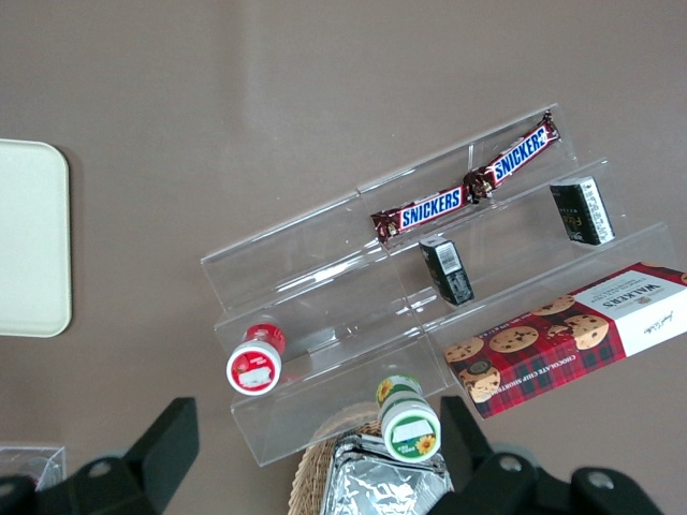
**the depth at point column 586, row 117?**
0.584 meters

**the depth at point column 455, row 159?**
0.579 meters

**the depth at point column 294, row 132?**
0.563 meters

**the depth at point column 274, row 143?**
0.564 meters

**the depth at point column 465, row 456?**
0.110 meters

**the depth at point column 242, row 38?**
0.546 meters

